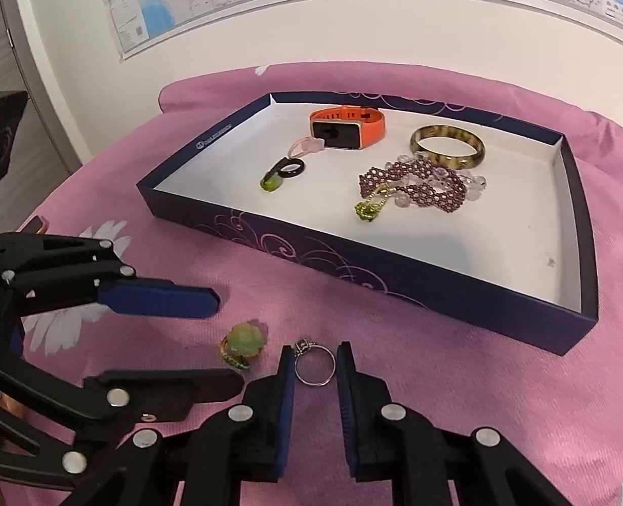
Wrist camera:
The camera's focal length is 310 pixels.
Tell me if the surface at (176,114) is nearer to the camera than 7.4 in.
No.
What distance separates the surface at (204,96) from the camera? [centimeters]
46.6 cm.
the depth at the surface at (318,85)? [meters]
0.357 m.
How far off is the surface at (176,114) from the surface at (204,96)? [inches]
2.2 in.
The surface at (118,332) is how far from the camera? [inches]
6.2 in.
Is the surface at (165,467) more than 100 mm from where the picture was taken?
No.
